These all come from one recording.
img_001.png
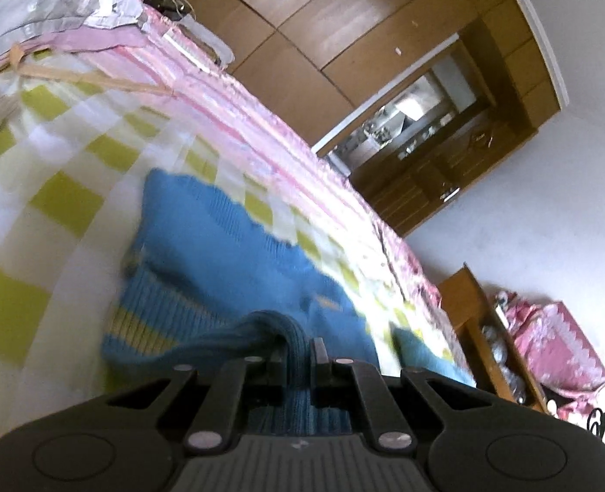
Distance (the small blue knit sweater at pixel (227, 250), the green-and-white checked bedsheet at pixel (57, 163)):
19.3 centimetres
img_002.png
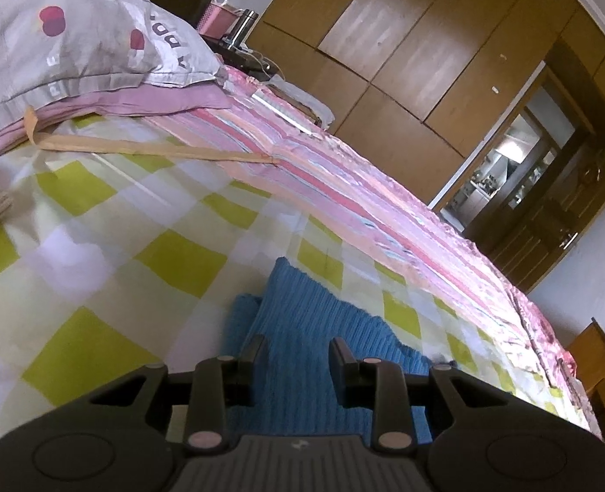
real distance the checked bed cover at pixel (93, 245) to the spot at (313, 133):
86.4 centimetres
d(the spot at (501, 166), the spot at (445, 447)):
610.8 centimetres
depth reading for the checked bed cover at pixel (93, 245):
18.3 centimetres
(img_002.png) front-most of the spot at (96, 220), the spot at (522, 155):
the spot at (96, 220)
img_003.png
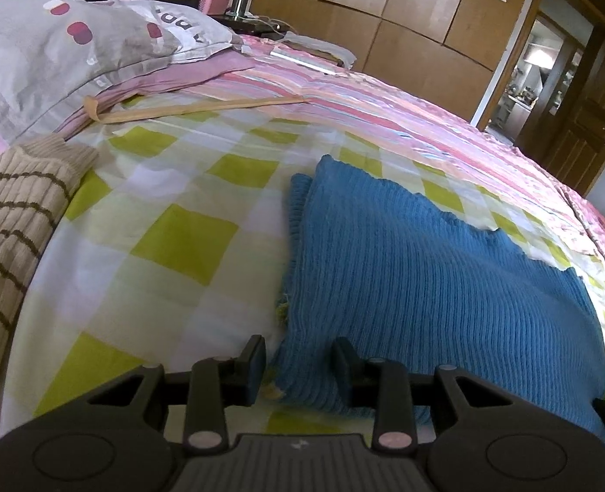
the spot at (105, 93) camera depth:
30.4 centimetres
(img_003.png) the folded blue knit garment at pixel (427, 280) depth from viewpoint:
19.3 centimetres
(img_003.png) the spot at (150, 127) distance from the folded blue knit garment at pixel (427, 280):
31.6 centimetres
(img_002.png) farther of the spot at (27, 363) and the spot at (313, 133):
the spot at (313, 133)
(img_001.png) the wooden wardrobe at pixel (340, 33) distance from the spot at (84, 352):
235.2 centimetres
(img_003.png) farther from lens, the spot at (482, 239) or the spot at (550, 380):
the spot at (482, 239)
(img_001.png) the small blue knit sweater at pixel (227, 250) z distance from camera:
32.0 centimetres
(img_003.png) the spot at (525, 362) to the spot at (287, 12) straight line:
228.3 centimetres
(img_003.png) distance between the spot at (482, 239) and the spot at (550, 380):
17.9 centimetres
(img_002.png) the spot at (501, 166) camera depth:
484.4 centimetres
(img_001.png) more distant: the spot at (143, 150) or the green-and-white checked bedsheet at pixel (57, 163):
the spot at (143, 150)
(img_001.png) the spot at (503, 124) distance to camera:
256.9 centimetres
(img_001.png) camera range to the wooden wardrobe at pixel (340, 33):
189.0 centimetres
